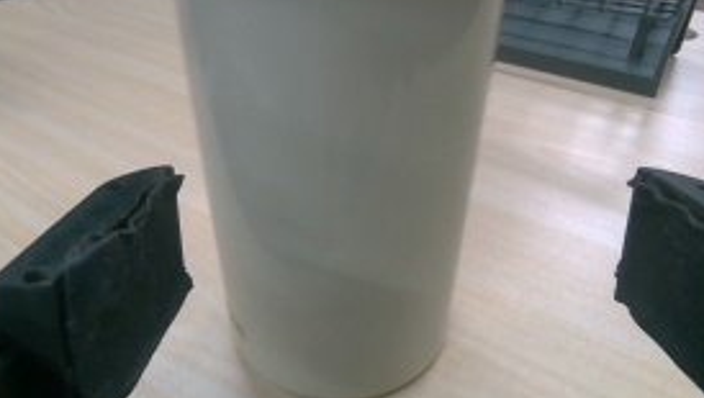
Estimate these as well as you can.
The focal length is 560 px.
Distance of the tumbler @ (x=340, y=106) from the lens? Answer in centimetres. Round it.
Roughly 12 cm.

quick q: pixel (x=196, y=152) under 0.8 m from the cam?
Yes.

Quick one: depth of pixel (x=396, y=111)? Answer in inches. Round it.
Roughly 5 in.

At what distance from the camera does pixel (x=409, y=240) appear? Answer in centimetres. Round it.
Roughly 15 cm.

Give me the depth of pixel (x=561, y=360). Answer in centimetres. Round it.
Roughly 20 cm.

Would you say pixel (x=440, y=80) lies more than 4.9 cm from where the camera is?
Yes.

